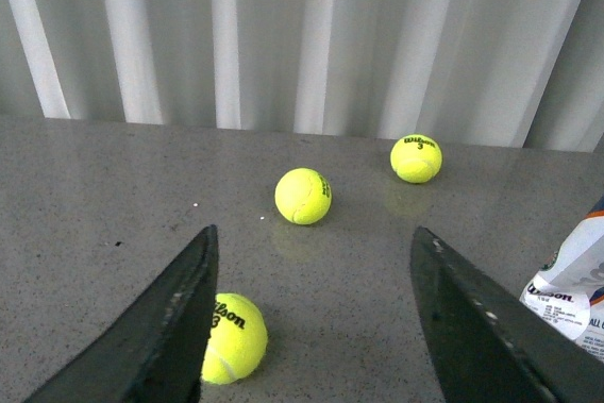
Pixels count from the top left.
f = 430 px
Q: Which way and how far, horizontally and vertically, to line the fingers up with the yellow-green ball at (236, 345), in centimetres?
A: left by 3.4 cm and down by 21.2 cm
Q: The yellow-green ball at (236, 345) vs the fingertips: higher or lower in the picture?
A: lower
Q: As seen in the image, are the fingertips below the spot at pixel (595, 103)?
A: yes
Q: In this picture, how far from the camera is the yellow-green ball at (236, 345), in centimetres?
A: 31.6 cm
